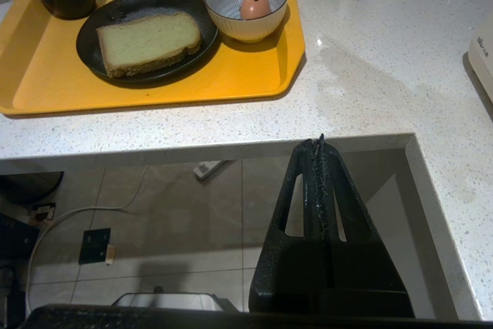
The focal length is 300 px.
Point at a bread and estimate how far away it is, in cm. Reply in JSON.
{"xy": [145, 44], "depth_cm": 42.9}
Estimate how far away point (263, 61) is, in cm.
44.3
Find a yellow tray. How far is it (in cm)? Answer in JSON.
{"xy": [44, 82], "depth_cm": 42.7}
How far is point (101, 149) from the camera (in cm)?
36.9
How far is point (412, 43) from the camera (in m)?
0.455
